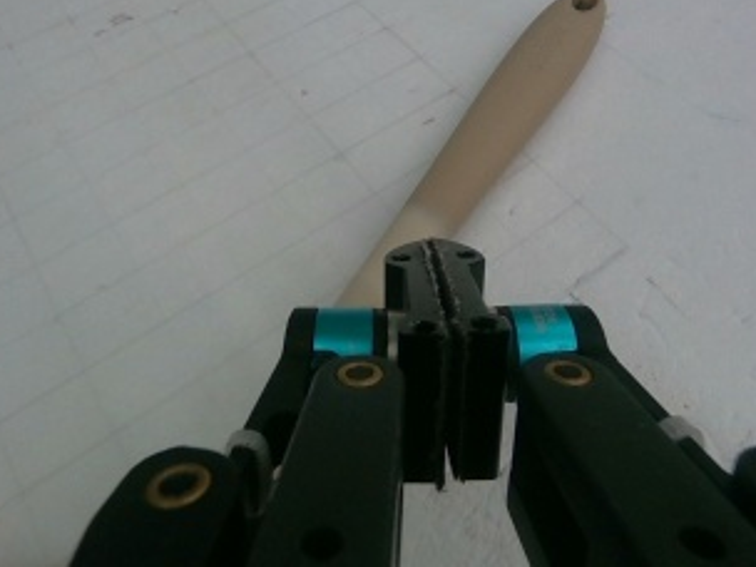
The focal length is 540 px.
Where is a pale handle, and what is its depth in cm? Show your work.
Position in the image: (528, 83)
Endpoints: (453, 137), (501, 173)
Span in the image = √((501 − 453)² + (173 − 137)²) = 60 px
Real span ≈ 1.9 cm
Distance from the camera = focal length × real span ÷ span in the image = 540 × 1.9 ÷ 60 = 17.1 cm
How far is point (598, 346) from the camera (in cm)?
7.2
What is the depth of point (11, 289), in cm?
15.4
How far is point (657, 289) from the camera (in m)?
0.151
